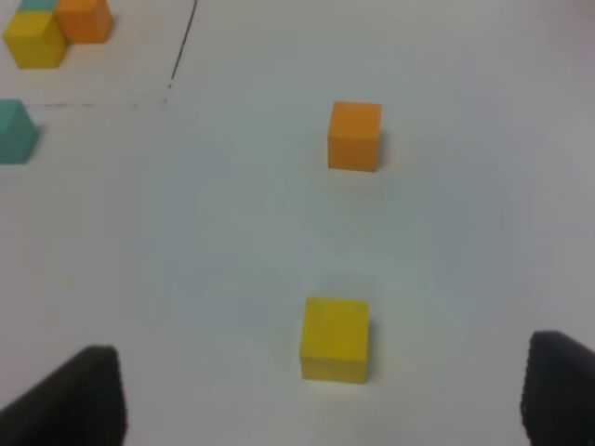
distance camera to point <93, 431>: 0.10 metres
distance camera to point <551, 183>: 0.43 metres
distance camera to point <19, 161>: 0.46 metres
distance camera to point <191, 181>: 0.44 metres
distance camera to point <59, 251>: 0.40 metres
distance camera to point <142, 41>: 0.55 metres
